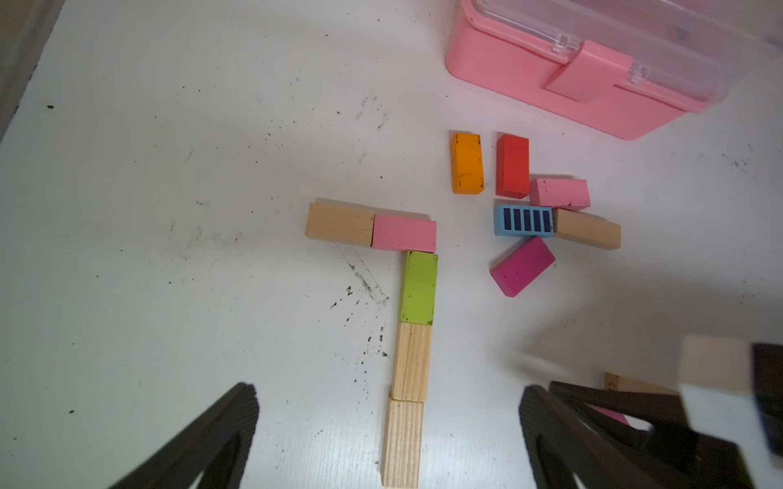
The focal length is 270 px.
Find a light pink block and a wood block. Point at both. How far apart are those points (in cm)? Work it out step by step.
Light pink block: at (553, 192), depth ≈ 28.3 cm
Wood block: at (343, 225), depth ≈ 24.5 cm
Difference in the image plane ≈ 21.4 cm
Depth difference = 28.3 - 24.5 = 3.8 cm
Distance = √(difference in the image plane² + depth difference²) = √(21.4² + 3.8²) = 21.7 cm
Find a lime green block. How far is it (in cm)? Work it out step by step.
Pixel: (417, 308)
Edges: (402, 286), (435, 289)
Size in pixels = √((435 - 402)² + (289 - 286)²) = 33 px
Real size ≈ 3.0 cm
Depth = focal length × real size / size in pixels = 270 × 3.0 / 33 = 24.5 cm
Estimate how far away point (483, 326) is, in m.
0.261
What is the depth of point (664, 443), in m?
0.162
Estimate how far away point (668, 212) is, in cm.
31.7
